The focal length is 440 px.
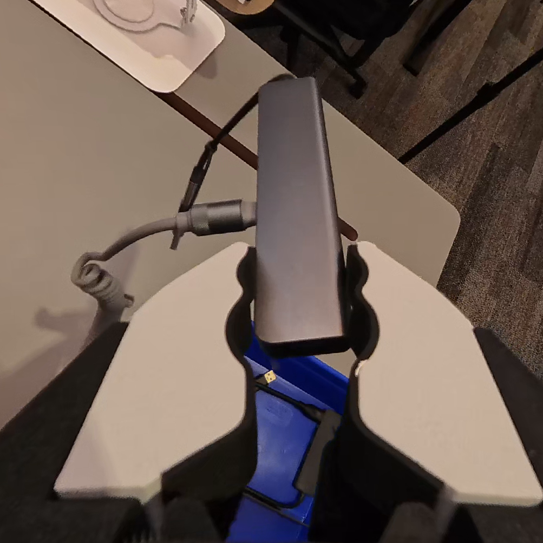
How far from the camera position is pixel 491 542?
5.4cm

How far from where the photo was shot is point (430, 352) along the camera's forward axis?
0.276 ft

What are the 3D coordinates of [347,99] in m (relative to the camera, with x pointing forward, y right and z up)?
(1.682, 0.304, 0.663)

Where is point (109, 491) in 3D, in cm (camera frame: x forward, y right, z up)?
(6.3, -2.2, -3.1)

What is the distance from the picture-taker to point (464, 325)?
0.297 feet

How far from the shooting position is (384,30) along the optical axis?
1.143 m

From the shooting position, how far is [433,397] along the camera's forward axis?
0.245 feet

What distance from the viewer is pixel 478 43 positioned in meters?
2.056

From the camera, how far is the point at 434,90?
1870mm

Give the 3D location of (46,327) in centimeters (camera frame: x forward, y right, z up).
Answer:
(47.3, -23.1, -5.8)

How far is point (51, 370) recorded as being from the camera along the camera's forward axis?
0.464 m

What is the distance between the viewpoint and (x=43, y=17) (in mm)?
556

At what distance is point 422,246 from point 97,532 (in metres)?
0.676
